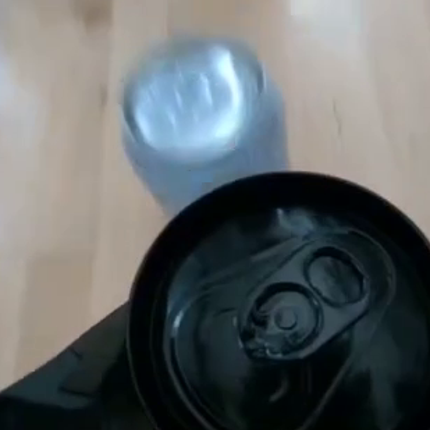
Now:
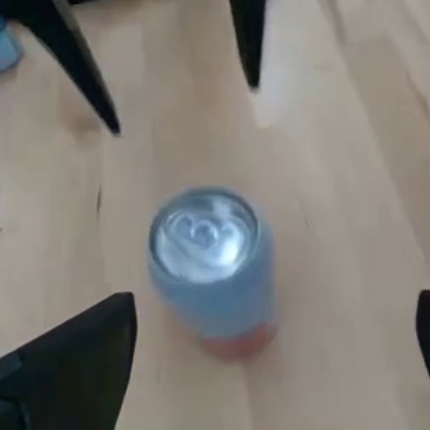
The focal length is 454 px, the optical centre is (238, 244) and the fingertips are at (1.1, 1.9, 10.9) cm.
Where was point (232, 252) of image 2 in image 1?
[225, 112]
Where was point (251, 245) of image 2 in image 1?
[251, 104]
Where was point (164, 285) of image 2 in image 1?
[136, 154]
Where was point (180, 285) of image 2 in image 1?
[157, 153]
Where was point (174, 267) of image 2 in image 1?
[151, 131]
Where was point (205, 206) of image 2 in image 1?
[198, 59]
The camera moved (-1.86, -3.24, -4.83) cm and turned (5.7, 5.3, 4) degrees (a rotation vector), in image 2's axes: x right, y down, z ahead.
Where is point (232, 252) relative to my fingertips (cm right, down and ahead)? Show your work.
Same point in image 1: (225, 112)
Lens distortion: small
Corrected for the turn = (225, 112) rotated by (-5.7, -5.3, -4) degrees = (176, 162)
Disparity in y = 162 − 252 = -90 px
Pixels from centre = 162 − 244 = -82 px
Depth = (focal length × move down − pixels from centre × move ahead) ÷ disparity = (454 × (-3.24) − (-82) × (-4.83)) ÷ (-90) = (-1470.96 − 396.06) ÷ (-90) = -1867.02 ÷ (-90) = 20.7 cm
Right of the camera = (x − centre x) × depth ÷ focal length = (232 − 238) × 20.7 ÷ 454 = -0.3 cm
Down from the camera = (y − centre y) × depth ÷ focal length = (252 − 244) × 20.7 ÷ 454 = 0.4 cm
From the fingertips = (right, down, depth) − fingertips = (-0.3, 0.4, 20.7) − (1.1, 1.9, 10.9) = (-1.4, -1.5, 9.8) cm
Between the fingers? no
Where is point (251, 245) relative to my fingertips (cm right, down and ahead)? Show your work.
Same point in image 1: (251, 104)
Lens distortion: small
Corrected for the turn = (251, 104) rotated by (-5.7, -5.3, -4) degrees = (201, 153)
Disparity in y = 153 − 245 = -92 px
Pixels from centre = 153 − 244 = -91 px
Depth = (focal length × move down − pixels from centre × move ahead) ÷ disparity = (454 × (-3.24) − (-91) × (-4.83)) ÷ (-92) = (-1470.96 − 439.53) ÷ (-92) = -1910.49 ÷ (-92) = 20.8 cm
Right of the camera = (x − centre x) × depth ÷ focal length = (251 − 238) × 20.8 ÷ 454 = 0.6 cm
Down from the camera = (y − centre y) × depth ÷ focal length = (245 − 244) × 20.8 ÷ 454 = 0.0 cm
From the fingertips = (right, down, depth) − fingertips = (0.6, 0.0, 20.8) − (1.1, 1.9, 10.9) = (-0.5, -1.9, 9.9) cm
Between the fingers? no
